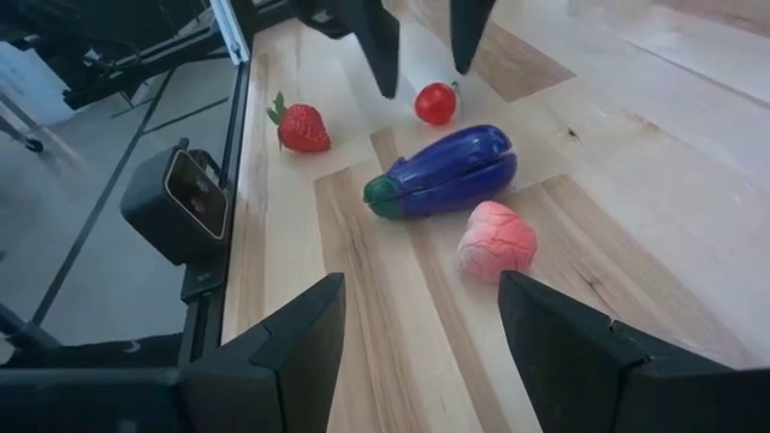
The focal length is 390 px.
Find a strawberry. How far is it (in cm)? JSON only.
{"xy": [303, 136], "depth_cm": 25.9}
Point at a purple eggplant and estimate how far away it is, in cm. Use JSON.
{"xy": [452, 176], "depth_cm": 17.7}
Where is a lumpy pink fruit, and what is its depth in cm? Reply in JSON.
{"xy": [498, 242], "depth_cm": 14.3}
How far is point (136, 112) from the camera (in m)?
3.16
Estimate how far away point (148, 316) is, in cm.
141.0
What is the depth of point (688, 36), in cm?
23.3
